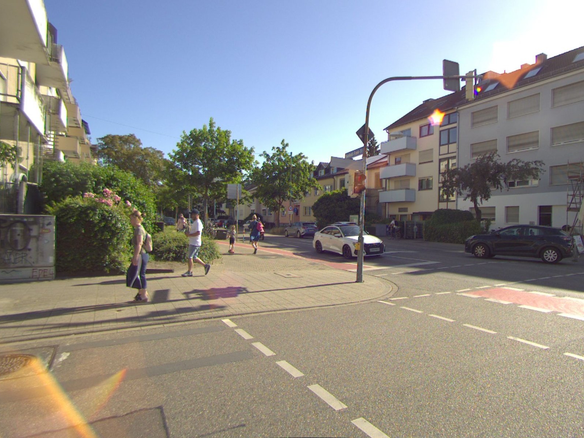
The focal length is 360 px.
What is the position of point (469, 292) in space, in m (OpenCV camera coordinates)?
(3.93, 1.57, 7.73)

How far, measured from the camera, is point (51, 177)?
9961 mm

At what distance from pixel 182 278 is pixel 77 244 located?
263 cm

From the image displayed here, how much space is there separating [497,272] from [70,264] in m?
11.5

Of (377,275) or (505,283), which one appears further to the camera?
(377,275)

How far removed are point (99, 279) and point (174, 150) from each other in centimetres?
2311

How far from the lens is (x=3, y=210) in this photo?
30.3 feet

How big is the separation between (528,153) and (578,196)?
4919 mm

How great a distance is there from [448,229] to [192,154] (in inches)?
832

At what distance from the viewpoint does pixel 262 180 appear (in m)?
45.6

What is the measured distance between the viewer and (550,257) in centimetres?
1383

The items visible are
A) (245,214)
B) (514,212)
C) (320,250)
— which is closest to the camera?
(320,250)

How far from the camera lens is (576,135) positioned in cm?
2457

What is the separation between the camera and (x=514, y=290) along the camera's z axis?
7.83m

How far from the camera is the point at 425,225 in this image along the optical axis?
2768 centimetres

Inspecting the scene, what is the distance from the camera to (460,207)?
33.0 metres

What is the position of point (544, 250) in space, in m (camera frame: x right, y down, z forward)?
(10.33, 1.24, 14.13)

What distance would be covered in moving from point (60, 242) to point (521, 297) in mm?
10333

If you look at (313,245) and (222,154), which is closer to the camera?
(313,245)

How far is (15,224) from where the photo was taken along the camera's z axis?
816 cm

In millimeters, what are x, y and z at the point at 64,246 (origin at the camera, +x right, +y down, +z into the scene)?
(-5352, 628, 8793)

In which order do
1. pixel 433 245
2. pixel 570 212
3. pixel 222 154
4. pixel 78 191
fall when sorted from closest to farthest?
1. pixel 78 191
2. pixel 433 245
3. pixel 570 212
4. pixel 222 154
